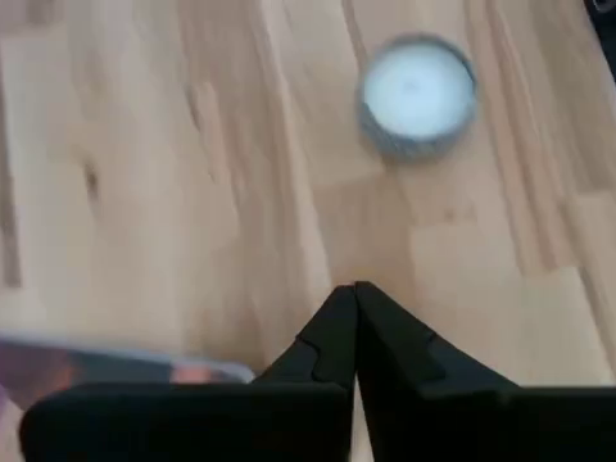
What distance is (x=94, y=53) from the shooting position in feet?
0.879

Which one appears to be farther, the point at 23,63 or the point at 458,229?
the point at 23,63

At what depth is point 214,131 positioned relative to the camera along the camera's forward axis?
25.2 centimetres

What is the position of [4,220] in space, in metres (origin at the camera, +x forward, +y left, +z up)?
(0.254, 0.184, 0.007)

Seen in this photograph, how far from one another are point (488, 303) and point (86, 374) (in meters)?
0.221

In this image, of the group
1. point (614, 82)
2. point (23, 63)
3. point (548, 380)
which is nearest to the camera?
point (548, 380)

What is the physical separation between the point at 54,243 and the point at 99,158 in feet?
0.187

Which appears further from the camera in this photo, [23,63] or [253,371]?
[23,63]

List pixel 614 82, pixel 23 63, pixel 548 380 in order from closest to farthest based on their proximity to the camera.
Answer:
pixel 548 380 < pixel 614 82 < pixel 23 63

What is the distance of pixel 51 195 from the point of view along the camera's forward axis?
0.254m

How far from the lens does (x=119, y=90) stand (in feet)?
0.859

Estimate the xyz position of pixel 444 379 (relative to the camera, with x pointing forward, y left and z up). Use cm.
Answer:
(5.9, -2.0, -2.1)

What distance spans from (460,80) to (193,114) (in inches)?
6.07

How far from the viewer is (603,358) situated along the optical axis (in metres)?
0.212

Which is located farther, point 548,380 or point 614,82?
point 614,82

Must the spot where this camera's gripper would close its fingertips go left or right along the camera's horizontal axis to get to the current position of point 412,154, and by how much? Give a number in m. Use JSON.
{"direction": "right", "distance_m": 0.043}

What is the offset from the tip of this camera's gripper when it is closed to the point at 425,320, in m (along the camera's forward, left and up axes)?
(0.114, -0.051, -0.028)

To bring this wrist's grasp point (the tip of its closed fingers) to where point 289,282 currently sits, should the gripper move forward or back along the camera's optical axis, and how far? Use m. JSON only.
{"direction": "forward", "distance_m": 0.124}

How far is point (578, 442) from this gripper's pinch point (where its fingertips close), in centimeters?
7.5

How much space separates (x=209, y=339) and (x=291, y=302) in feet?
0.164

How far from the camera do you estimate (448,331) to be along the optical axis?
221 millimetres

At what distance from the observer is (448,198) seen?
233 mm

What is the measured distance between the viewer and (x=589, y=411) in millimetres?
33

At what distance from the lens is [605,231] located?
0.731 feet

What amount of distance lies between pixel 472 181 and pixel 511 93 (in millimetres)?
59

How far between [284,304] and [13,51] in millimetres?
242

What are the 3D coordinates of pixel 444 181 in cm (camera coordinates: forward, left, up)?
(23.5, -7.8, 2.8)
